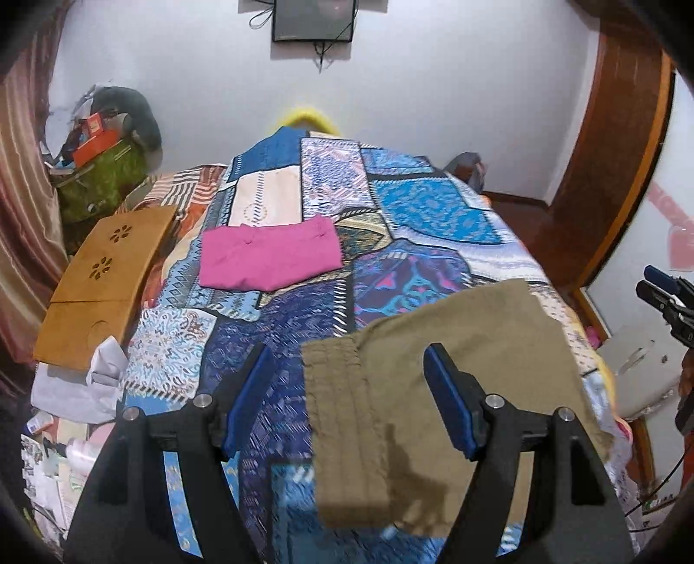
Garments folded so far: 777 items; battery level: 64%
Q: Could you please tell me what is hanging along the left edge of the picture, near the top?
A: A curtain.
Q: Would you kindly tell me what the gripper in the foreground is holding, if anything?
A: It doesn't appear to be holding anything.
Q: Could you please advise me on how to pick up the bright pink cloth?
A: Pinch a fold or edge gently.
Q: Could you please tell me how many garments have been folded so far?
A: So far, 777 items have been folded.
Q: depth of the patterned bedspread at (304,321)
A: 30.5 cm.
